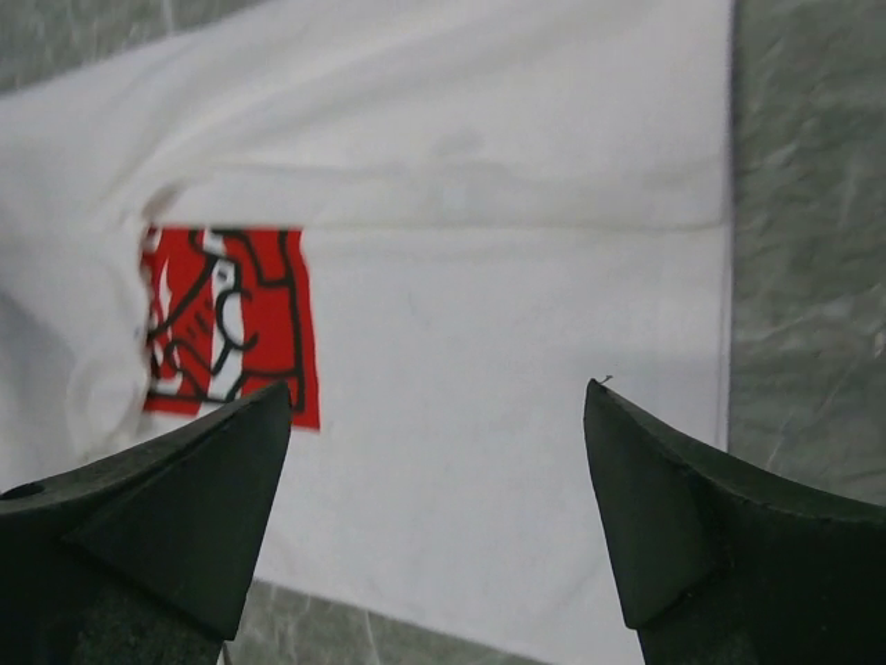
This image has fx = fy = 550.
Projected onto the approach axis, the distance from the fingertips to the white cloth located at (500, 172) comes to 0.148 meters.
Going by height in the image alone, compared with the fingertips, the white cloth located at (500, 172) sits higher.
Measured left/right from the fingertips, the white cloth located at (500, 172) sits 0.027 meters to the right.
